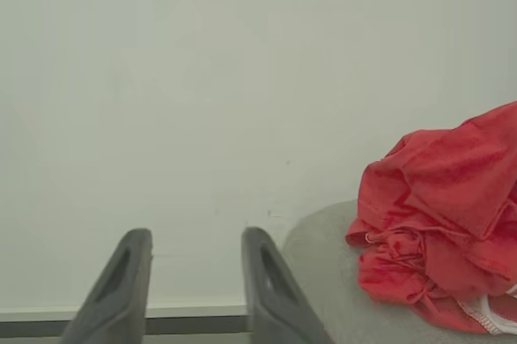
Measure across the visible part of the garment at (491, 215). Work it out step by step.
Real size: about 16.0 cm
Edge pixels: (484, 331), (498, 108)
Size in pixels = sqrt((498 - 484)^2 + (331 - 108)^2) = 223 px
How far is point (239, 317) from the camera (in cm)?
80.3
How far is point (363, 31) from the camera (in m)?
0.592
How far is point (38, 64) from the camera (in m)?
0.625
